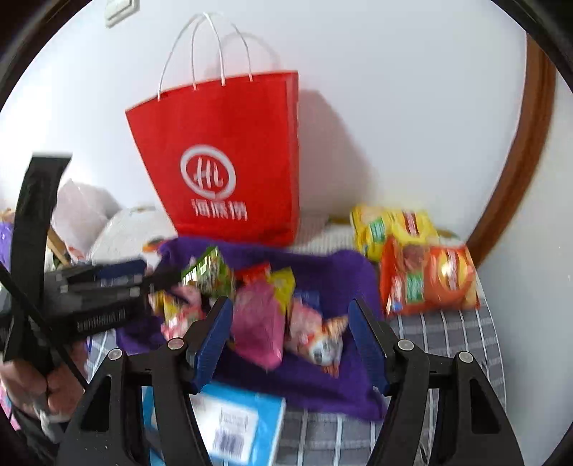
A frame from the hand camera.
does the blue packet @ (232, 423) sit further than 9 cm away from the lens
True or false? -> True.
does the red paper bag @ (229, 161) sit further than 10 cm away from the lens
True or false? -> True.
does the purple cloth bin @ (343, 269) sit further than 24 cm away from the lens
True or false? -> True.
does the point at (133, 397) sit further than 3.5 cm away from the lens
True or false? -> True.
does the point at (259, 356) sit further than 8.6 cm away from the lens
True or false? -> True.
